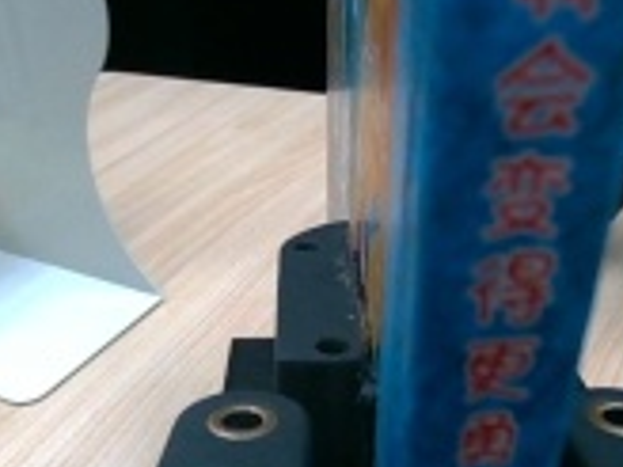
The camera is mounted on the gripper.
- Range to point column 537, row 404? (in centimetres) Round it. Format: JSON
- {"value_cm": 6}
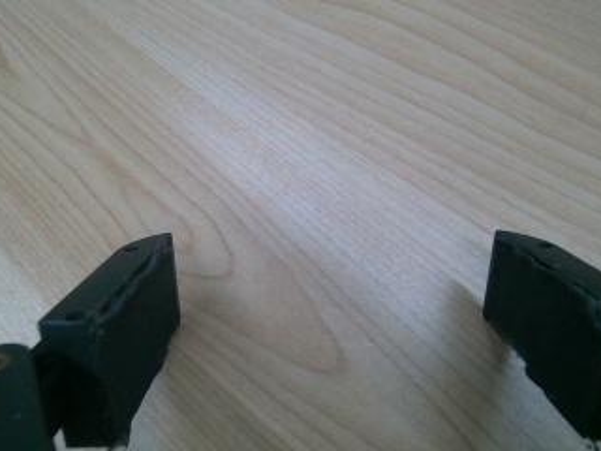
- Range to point column 158, row 280? (in centimetres) Round it. Format: JSON
- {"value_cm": 8}
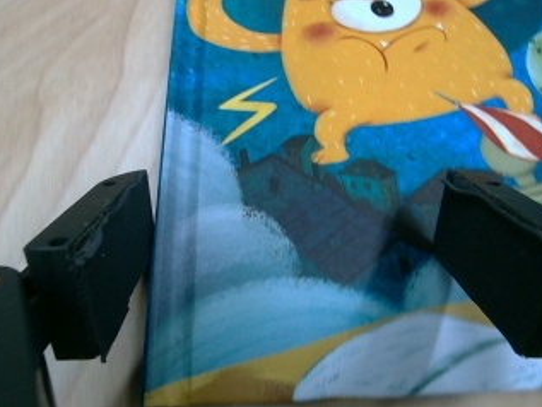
- Range to point column 260, row 231? (in centimetres) Round it. Format: JSON
- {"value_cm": 10}
